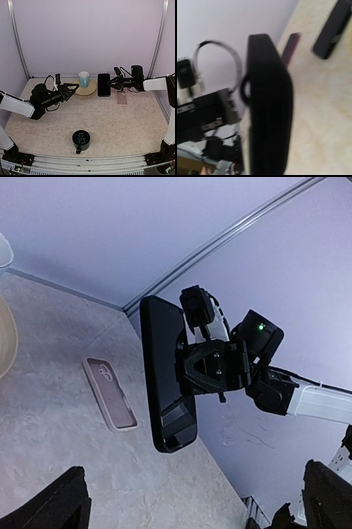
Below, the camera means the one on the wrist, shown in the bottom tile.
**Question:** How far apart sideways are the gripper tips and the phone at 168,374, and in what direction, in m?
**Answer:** 0.023 m left or so.

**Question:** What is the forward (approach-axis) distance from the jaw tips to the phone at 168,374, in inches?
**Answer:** 5.9 in from the fingertips.

